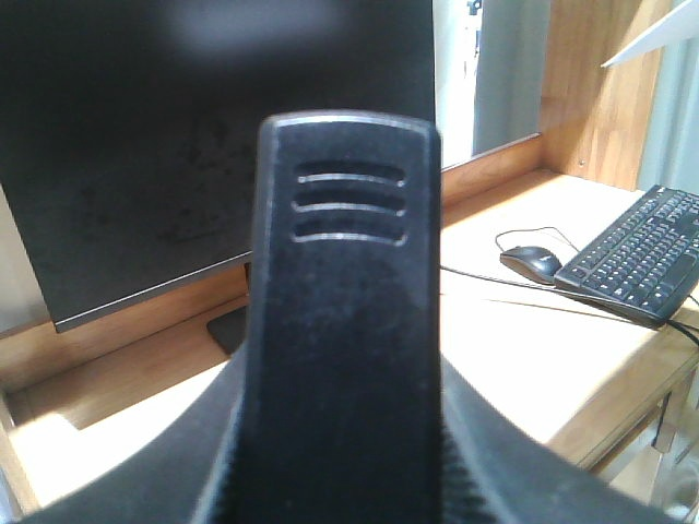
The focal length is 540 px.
The distance from the camera to the black stapler located at 347,284 is 8.8 cm.
From the camera's viewpoint, the farther of the surface at 111,381 and the surface at 388,389 is the surface at 111,381.
Depth comparison of the surface at 582,39 and the surface at 599,420: the farther is the surface at 582,39.
The camera is separated from the surface at 151,192 by 55.1 cm.
Relative to the camera, the surface at 70,474 sits at a depth of 58.0 cm.
In camera coordinates, the surface at 320,62 has a depth of 62.8 cm.
Measured in 3D, the distance from the surface at 70,474 to the black stapler located at 347,284 is 61.7 cm.
